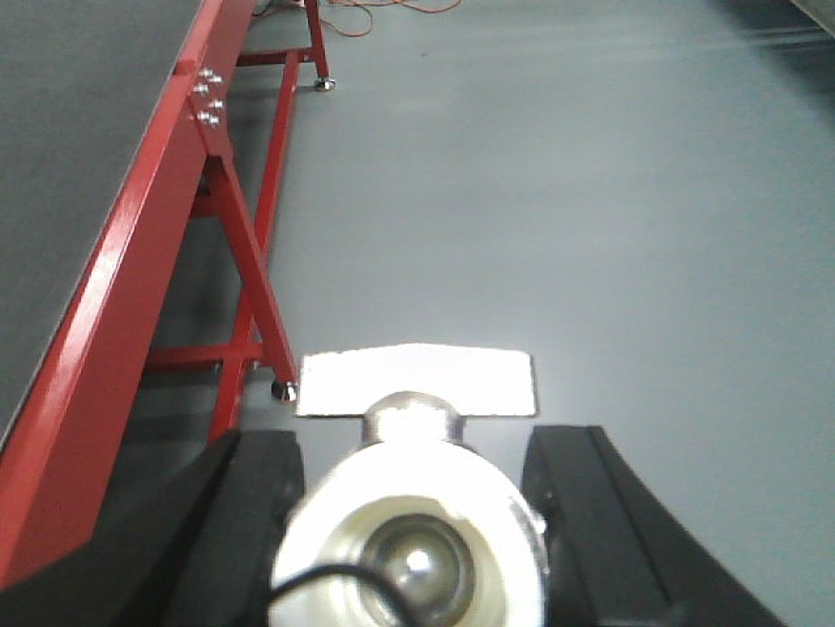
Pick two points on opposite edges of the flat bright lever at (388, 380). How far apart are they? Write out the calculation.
Actual span ~ 8.7 cm
Edges: (300, 380), (534, 380)
Apparent span = 534 - 300 = 234 px
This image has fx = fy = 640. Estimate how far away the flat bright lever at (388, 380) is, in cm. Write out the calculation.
Distance = focal length * actual span / apparent span = 640 * 8.7 / 234 = 23.8 cm
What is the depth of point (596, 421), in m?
1.35
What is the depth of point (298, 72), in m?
2.36
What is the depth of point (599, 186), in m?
1.88
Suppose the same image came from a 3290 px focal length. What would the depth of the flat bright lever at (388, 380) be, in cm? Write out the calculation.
Distance = focal length * actual span / apparent span = 3290 * 8.7 / 234 = 122.3 cm
